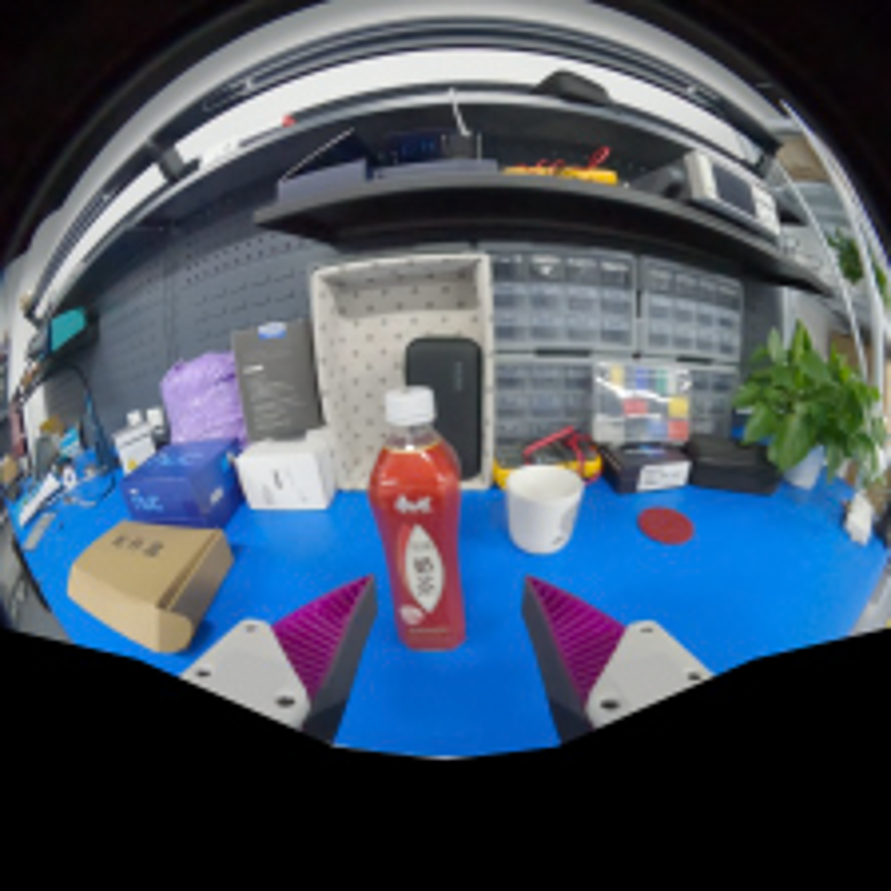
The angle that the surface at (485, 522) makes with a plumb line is 90 degrees.
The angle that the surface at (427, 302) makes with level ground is 88 degrees.
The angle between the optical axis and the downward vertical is 68 degrees.
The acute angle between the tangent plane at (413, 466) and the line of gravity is 32 degrees.
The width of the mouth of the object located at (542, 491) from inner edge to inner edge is 77 millimeters.
